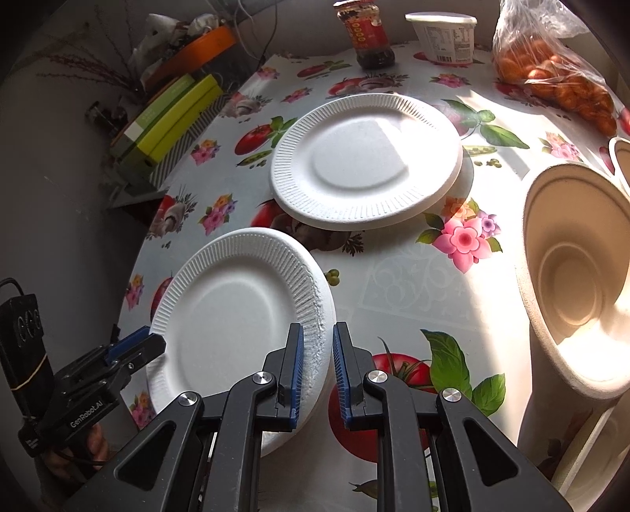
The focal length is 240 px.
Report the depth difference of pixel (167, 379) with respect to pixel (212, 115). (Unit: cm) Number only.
-31.7

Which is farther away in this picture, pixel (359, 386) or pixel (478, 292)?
pixel (478, 292)

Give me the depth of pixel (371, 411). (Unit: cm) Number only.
6.6

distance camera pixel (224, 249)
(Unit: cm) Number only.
18.5

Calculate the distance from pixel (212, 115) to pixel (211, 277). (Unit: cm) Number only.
51.1

